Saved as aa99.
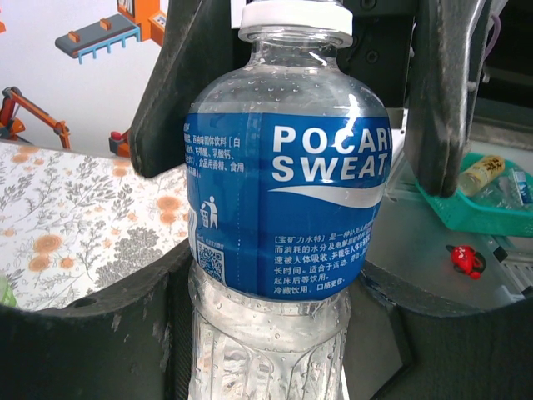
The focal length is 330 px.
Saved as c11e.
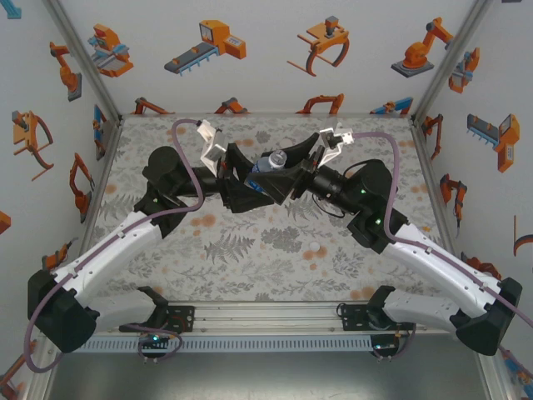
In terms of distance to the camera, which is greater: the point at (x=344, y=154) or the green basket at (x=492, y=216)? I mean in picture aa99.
the green basket at (x=492, y=216)
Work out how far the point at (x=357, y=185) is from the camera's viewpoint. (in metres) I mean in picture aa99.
0.082 meters
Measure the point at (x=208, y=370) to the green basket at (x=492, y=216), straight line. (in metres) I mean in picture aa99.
0.858 meters
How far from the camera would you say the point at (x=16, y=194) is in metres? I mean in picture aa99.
0.603 meters
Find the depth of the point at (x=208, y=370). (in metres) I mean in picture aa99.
0.102 meters
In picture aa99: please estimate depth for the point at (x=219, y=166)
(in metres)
0.081 meters
